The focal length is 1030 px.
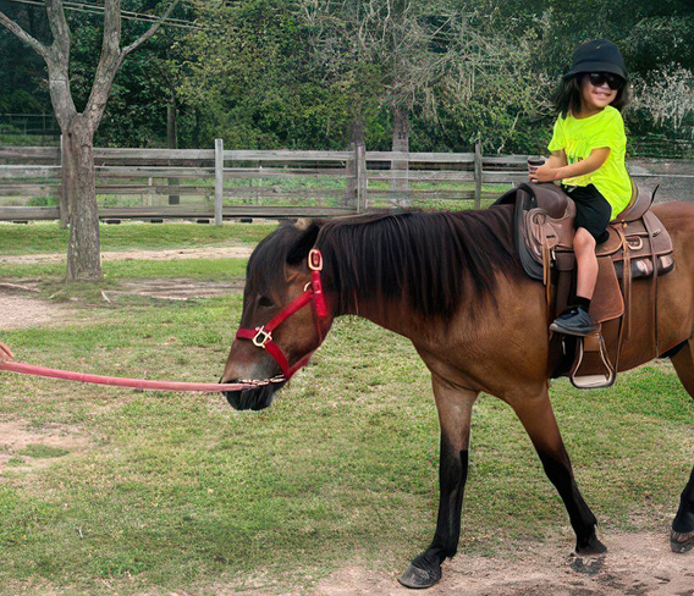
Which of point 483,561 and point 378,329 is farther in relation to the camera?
point 378,329

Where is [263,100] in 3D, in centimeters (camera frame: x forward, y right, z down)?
(2983, -246, -578)

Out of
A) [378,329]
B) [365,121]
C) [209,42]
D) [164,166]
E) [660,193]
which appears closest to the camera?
[378,329]

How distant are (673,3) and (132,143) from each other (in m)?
21.9

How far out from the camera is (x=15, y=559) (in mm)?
4472

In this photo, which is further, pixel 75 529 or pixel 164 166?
pixel 164 166

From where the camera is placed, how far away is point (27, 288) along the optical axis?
39.8 ft

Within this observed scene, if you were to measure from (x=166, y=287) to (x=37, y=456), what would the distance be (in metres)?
6.63

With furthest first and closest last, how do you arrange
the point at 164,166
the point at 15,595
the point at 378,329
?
the point at 164,166 → the point at 378,329 → the point at 15,595

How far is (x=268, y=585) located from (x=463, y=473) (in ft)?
3.25

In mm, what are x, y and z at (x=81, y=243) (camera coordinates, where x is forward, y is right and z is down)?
(12073, -3176, -649)

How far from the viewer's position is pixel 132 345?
29.4 ft

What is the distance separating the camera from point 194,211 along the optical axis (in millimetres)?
21656

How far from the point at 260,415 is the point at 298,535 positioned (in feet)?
7.17

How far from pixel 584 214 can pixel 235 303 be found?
6.78 meters

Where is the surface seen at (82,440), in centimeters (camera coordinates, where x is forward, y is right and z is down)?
(639, -167, 90)

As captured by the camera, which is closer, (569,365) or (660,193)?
(569,365)

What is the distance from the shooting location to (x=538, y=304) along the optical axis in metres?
4.53

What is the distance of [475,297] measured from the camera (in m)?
4.44

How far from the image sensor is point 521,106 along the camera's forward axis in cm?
3196

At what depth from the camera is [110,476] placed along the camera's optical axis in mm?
5630

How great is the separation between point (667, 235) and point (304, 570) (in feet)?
7.81

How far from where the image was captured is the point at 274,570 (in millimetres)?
4489
